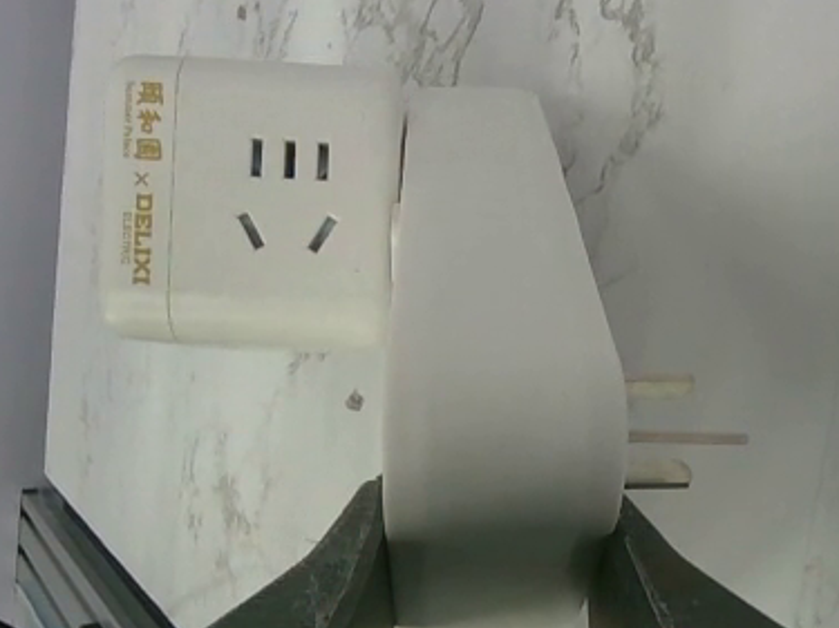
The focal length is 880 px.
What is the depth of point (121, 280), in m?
0.17
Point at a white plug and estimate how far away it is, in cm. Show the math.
Pixel: (251, 173)
Opposite edges: (242, 343), (258, 64)
Span in pixels = √((258 - 242)² + (343 - 64)²) = 279 px
Actual span ≈ 5.4 cm
Distance from the camera = focal length × actual span / span in pixels = 880 × 5.4 / 279 = 17.0 cm
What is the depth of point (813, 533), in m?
0.16
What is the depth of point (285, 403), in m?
0.33
